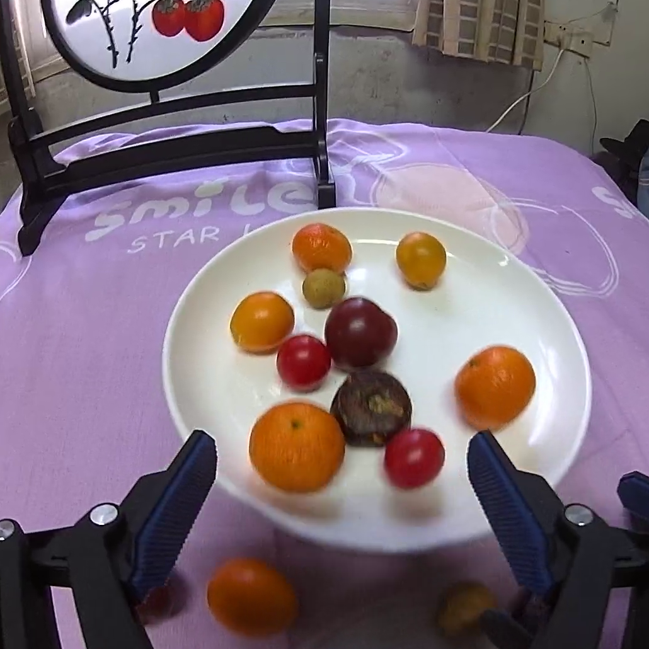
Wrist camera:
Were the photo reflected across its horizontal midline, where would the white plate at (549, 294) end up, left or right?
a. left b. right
b
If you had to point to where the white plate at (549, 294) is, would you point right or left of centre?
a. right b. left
a
